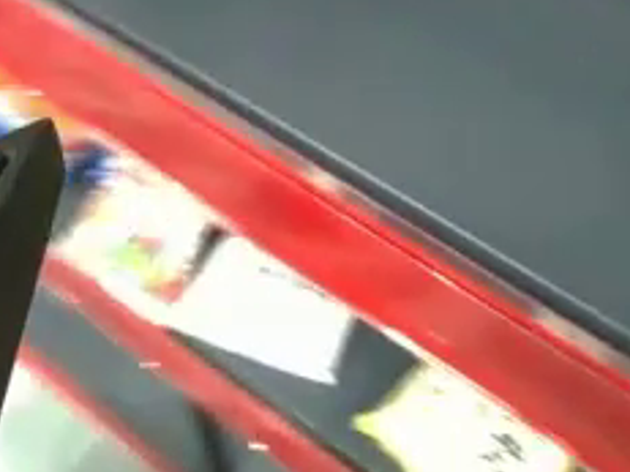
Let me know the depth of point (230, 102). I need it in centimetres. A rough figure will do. About 33 cm
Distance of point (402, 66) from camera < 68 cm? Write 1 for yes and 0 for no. 1
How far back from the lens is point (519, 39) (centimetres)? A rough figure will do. About 33 cm
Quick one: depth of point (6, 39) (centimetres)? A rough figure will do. About 37 cm
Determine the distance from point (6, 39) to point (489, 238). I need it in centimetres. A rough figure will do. About 22 cm
